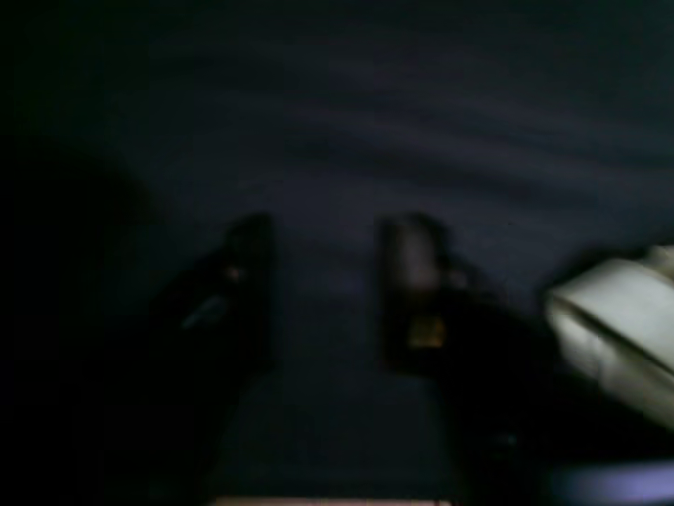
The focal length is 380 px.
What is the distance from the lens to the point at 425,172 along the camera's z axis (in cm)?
20.1

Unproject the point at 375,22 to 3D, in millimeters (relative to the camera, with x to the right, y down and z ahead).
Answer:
(18, -110, 183)

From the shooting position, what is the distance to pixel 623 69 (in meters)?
0.216

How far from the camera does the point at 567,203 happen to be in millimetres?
224

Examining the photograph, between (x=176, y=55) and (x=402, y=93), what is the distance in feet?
0.349

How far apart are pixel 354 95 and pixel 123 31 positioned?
0.339 feet

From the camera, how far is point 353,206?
19.6 centimetres

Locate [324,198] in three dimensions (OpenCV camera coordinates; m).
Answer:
(-0.006, -0.027, 0.192)

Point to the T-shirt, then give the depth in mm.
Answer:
[652, 338], 230 mm

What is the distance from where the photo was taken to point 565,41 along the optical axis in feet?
0.676

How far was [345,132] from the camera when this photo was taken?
18.9 centimetres

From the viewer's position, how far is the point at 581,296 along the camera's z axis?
9.03 inches

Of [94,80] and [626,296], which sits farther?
[626,296]

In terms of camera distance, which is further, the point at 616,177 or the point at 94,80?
the point at 616,177

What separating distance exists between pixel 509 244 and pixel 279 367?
0.481 ft

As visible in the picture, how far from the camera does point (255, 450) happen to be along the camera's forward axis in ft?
0.683

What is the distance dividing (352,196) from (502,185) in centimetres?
8.6
